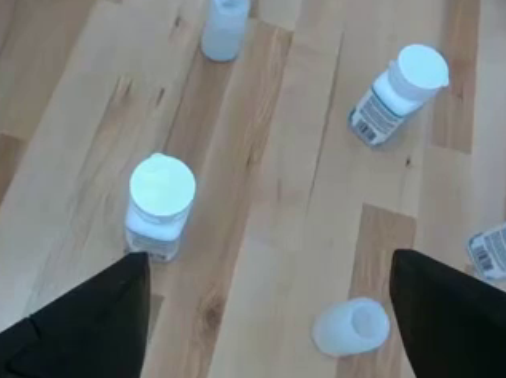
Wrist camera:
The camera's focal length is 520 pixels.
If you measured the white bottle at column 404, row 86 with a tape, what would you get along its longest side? 9.0 cm.
